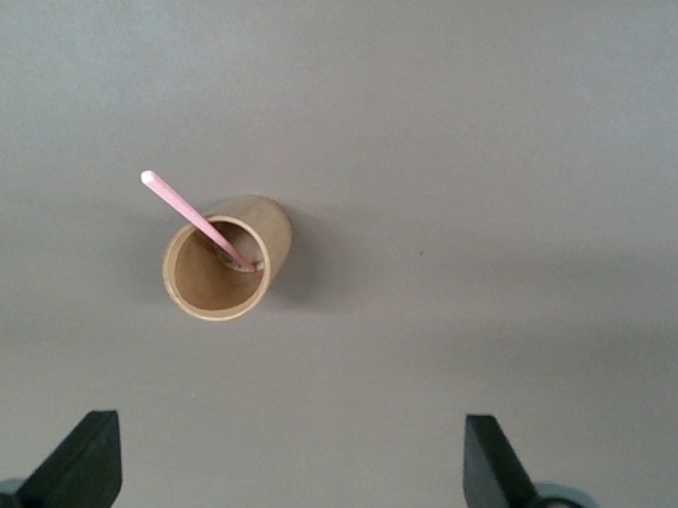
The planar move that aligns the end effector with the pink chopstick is seven centimetres left and one centimetre up.
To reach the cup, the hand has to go left.
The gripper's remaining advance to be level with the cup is thirty-three centimetres.
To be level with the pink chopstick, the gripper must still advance twenty-seven centimetres.
